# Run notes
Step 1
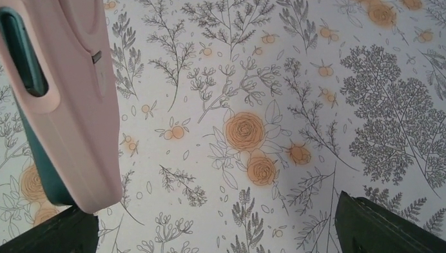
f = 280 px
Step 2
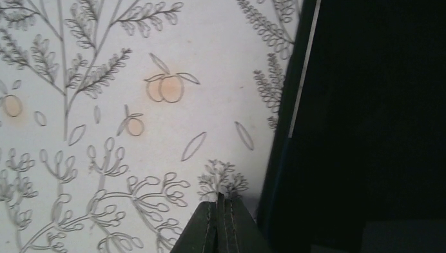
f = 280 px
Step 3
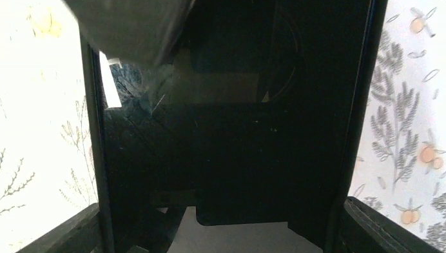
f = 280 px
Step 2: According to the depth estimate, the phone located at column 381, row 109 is 8 centimetres from the camera.
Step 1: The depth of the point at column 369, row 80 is 28 centimetres.
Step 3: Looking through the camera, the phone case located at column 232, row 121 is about 8 centimetres away.
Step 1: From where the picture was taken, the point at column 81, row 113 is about 7 centimetres away.
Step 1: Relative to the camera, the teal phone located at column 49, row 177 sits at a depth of 8 centimetres.
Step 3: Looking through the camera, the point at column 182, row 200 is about 9 centimetres away.
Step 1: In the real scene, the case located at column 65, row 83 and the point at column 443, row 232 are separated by 31 centimetres, point to point.
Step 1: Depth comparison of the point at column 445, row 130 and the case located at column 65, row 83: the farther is the point at column 445, row 130.
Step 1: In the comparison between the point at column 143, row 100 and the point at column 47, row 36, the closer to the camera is the point at column 47, row 36.
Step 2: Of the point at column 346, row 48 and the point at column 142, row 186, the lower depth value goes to the point at column 346, row 48.
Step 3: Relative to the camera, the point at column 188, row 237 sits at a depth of 9 centimetres.
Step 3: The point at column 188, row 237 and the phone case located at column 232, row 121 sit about 4 centimetres from each other.
